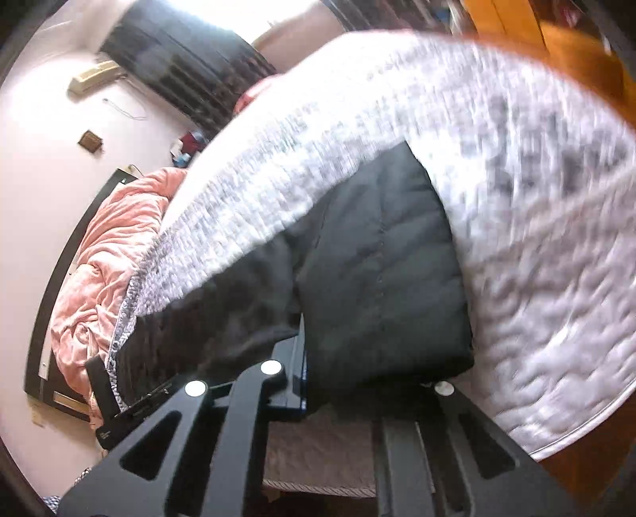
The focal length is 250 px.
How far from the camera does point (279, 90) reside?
85.9 centimetres

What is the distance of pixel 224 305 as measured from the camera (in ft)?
0.910

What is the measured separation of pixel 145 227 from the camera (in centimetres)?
102.8

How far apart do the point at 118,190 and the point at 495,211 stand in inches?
67.63

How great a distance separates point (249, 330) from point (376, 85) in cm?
43.4

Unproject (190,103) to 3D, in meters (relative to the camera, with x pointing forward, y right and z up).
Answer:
(2.366, -1.702, 2.078)

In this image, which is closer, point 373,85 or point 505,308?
point 505,308

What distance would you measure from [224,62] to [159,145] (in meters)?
1.285

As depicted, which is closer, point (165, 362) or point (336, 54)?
point (165, 362)

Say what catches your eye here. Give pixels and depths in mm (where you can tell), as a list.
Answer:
- pants [382, 270]
- bed [218, 228]: 432 mm

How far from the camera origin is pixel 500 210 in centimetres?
13.9

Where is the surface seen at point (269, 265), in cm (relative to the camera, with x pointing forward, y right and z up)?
(25.8, -5.4, -0.4)

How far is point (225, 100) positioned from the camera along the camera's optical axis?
245.5 cm

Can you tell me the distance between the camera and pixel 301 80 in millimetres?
721

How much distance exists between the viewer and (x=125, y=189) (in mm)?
1101

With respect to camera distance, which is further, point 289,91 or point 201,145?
point 201,145

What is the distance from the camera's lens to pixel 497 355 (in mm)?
107

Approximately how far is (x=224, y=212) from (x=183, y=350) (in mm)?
275
